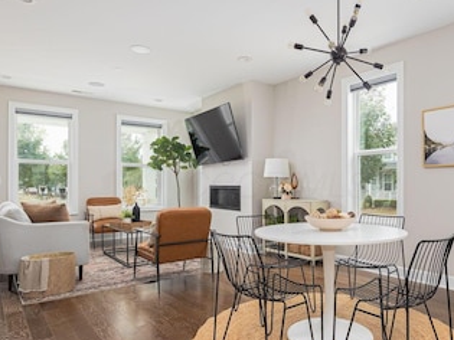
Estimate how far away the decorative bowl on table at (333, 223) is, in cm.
237.3
